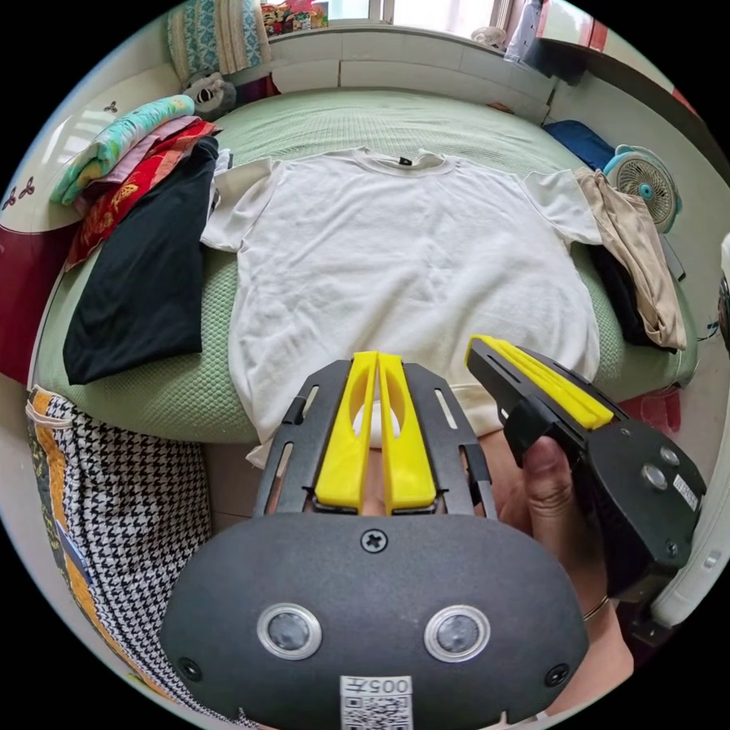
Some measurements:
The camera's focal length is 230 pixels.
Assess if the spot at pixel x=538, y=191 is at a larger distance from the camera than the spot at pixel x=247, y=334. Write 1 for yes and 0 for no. 1
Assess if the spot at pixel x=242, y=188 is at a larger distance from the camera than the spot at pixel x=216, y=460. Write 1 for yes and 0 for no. 0
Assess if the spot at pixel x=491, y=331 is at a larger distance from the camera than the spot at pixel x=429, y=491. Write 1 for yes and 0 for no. 1
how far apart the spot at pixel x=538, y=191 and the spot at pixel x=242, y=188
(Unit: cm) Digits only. 53.2
